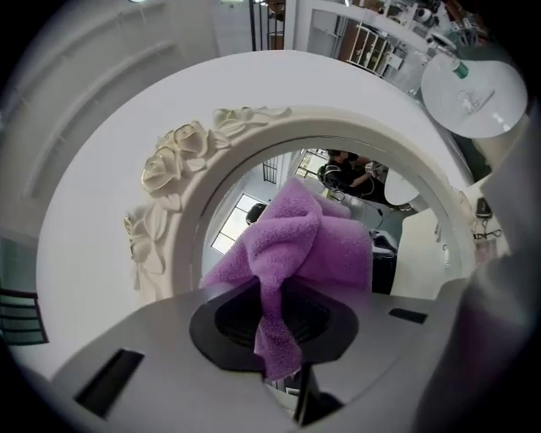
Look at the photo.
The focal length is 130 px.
the cloth @ (303, 246) depth	95 millimetres.
camera-to-point at (200, 141) distance	119 millimetres.
further back: the point at (253, 280) or the point at (191, 255)	The point at (191, 255).
the point at (261, 301) or the point at (219, 149) in front	The point at (261, 301).
distance from the cloth @ (303, 246) to the point at (237, 116)	169 millimetres.
the point at (237, 116) z-depth	136 millimetres.
measured depth of the point at (255, 258)	93 millimetres.
